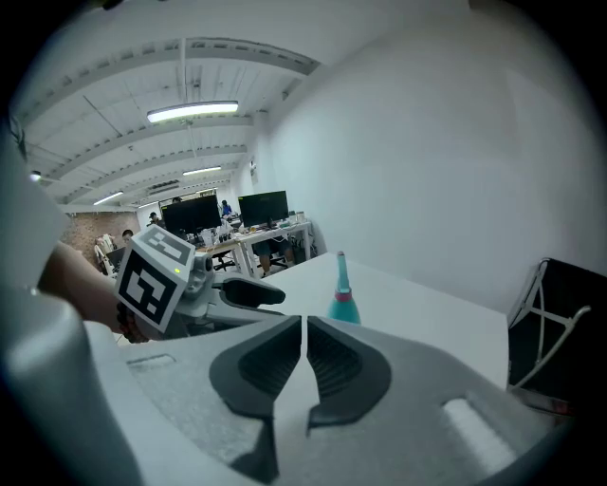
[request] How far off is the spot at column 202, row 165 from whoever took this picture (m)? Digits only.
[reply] 3.68
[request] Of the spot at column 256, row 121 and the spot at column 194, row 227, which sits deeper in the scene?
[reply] spot at column 256, row 121
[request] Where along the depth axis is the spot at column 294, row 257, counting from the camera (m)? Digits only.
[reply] 2.05
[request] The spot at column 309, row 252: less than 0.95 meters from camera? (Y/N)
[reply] N
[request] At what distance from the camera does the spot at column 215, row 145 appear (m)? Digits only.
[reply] 2.87
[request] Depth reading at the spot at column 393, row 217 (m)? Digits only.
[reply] 1.03
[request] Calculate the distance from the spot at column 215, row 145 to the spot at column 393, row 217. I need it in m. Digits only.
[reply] 4.15
